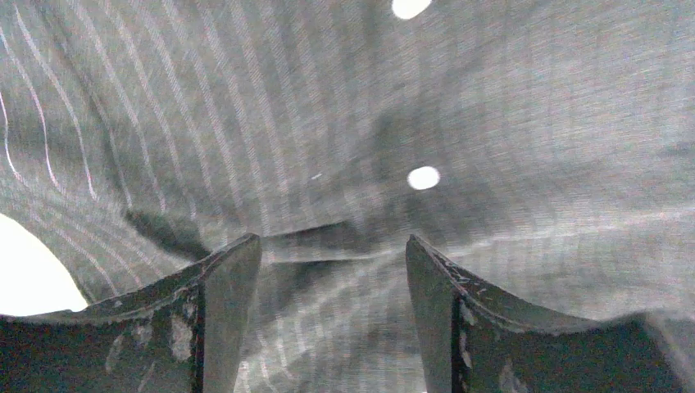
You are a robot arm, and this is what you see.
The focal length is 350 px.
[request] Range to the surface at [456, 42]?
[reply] That's 0.153 m.
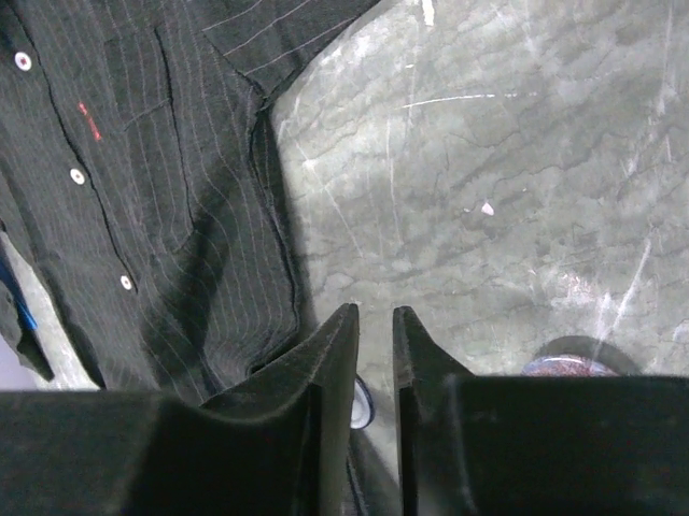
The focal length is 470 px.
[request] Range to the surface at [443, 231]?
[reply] That's 0.175 m.
